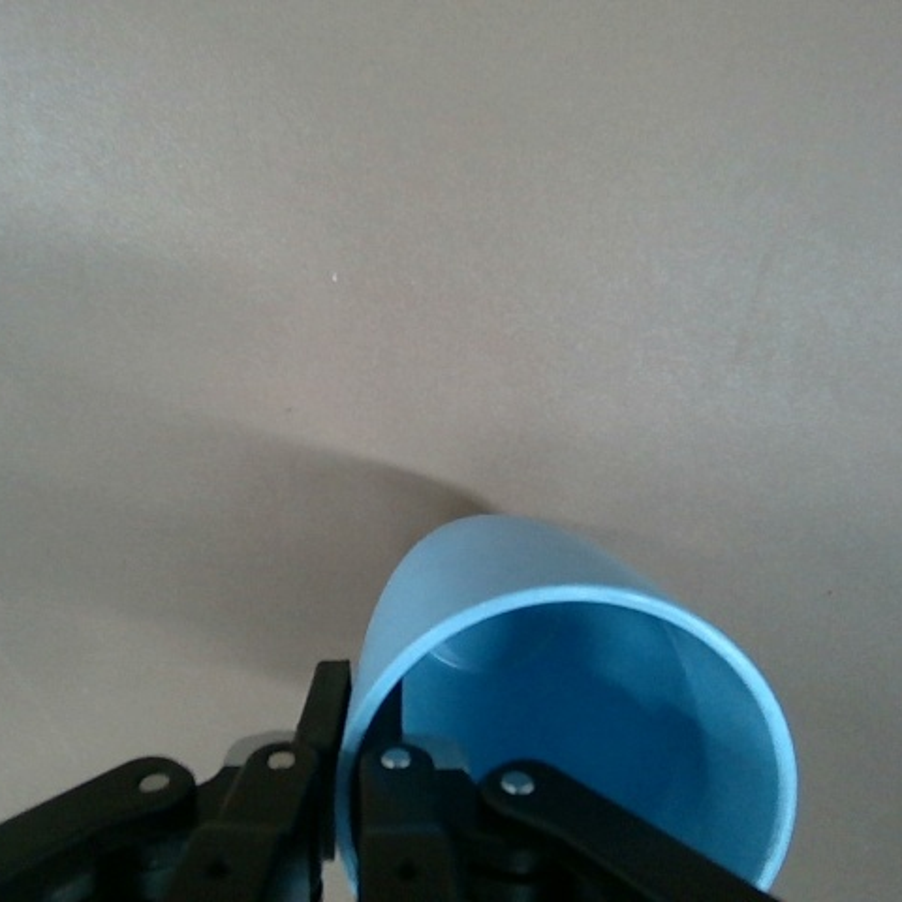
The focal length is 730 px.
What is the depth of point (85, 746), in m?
0.24
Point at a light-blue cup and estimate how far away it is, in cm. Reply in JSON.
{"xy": [523, 643], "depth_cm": 22.7}
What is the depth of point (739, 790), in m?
0.14
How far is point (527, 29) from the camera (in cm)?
20.2
